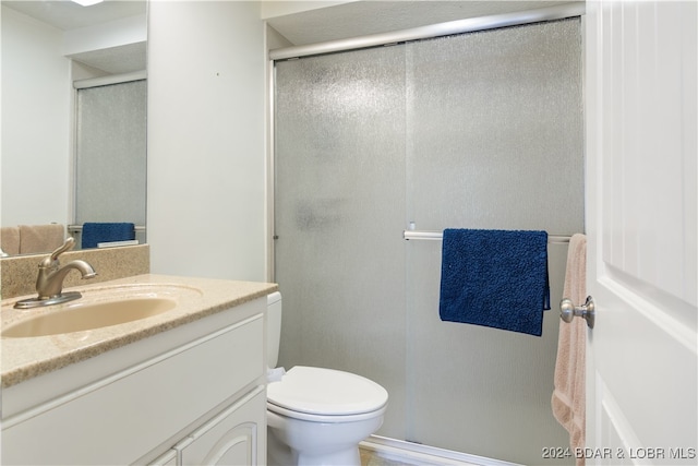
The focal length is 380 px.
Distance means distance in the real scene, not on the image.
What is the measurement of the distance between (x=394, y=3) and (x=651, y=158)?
1.61 metres

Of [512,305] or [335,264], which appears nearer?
[512,305]

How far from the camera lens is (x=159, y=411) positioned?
73 centimetres

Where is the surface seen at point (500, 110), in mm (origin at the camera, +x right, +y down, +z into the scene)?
(645, -521, 1627)

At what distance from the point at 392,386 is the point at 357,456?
1.46 feet

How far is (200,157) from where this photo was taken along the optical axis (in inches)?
60.4

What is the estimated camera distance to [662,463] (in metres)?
0.41

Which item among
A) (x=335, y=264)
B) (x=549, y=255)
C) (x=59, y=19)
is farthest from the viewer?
(x=335, y=264)

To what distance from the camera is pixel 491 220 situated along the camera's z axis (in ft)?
5.41

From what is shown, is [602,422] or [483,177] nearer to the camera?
[602,422]

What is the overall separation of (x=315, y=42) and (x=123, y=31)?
1146 millimetres

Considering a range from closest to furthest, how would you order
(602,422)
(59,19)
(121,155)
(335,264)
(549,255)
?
(602,422)
(59,19)
(121,155)
(549,255)
(335,264)

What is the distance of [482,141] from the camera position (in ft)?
5.41

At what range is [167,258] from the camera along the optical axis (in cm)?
141

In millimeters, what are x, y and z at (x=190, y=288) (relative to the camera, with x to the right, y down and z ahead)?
(-458, 161, 1101)

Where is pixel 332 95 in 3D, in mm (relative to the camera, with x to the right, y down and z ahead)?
(-85, -692, 1920)

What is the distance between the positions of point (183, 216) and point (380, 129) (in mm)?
963

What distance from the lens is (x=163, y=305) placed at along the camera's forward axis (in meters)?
1.02

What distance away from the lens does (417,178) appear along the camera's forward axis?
1756mm

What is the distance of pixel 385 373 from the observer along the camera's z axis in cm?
186

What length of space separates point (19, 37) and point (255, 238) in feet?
3.73

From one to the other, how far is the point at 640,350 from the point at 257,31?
2.01 m

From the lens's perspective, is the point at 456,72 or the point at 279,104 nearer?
the point at 456,72
